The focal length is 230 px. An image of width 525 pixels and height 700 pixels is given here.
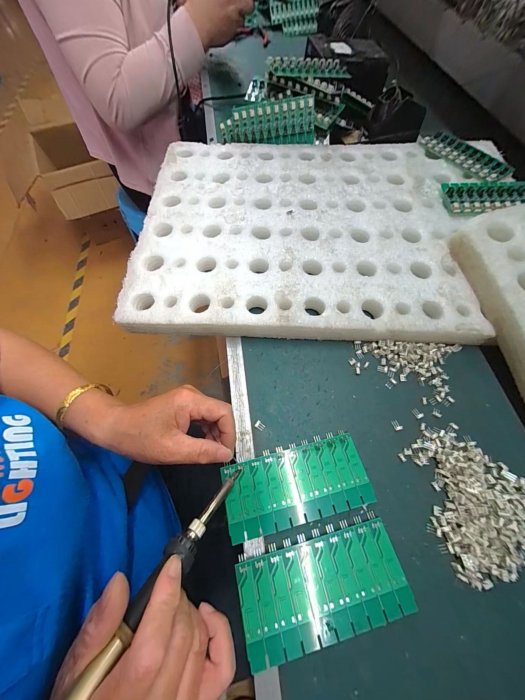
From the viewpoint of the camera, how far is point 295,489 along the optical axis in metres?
0.225

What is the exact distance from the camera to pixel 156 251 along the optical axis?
31.6 centimetres

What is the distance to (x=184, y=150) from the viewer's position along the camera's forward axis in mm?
411

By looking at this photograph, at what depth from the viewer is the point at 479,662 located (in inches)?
7.27

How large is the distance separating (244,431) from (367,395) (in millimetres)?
148

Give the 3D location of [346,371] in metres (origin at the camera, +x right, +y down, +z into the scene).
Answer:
(0.102, 0.026, 0.282)

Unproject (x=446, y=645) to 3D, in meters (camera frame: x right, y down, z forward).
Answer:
(0.149, 0.239, 0.188)

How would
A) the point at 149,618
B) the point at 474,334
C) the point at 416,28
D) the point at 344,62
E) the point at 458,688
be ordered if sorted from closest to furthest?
the point at 149,618, the point at 458,688, the point at 474,334, the point at 344,62, the point at 416,28

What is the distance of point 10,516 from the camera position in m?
0.155

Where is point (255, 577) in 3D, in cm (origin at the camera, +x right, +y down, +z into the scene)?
(-0.6, 19.5, 19.9)

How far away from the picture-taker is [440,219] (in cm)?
33.3

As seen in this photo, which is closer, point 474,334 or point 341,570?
point 341,570

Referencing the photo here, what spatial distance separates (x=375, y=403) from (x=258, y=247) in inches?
9.78

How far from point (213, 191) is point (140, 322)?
0.801 ft

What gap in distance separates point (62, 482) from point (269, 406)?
7.76 inches

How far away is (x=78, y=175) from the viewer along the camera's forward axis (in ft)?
3.553

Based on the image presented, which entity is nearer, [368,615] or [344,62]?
[368,615]

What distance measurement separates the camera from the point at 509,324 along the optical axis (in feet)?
0.812

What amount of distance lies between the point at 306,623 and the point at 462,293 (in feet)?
1.209

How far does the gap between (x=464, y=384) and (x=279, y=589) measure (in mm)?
286

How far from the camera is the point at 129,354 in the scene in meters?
1.164

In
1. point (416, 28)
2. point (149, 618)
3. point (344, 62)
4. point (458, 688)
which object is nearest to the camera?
point (149, 618)

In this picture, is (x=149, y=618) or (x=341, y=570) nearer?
(x=149, y=618)
